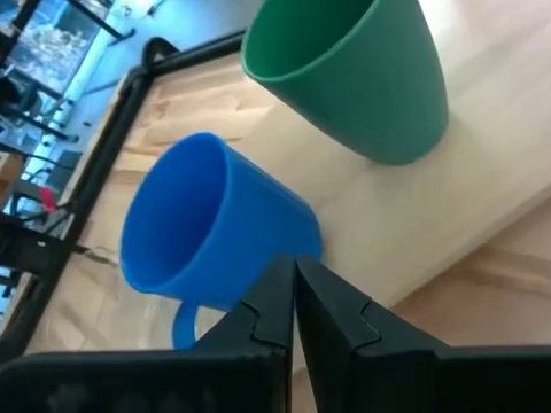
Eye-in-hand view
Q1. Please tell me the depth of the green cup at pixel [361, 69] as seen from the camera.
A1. approximately 149 mm

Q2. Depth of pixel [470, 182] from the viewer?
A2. approximately 194 mm

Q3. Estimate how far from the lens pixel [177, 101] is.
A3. approximately 570 mm

